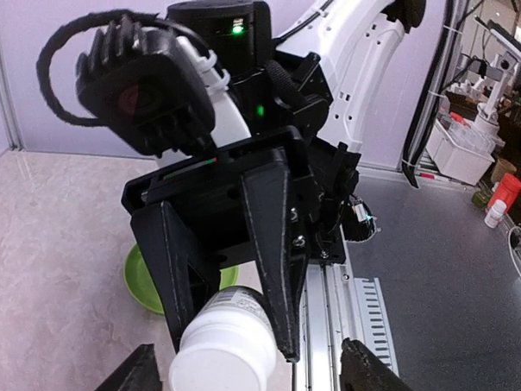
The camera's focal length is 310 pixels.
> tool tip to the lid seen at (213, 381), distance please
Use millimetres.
24 millimeters
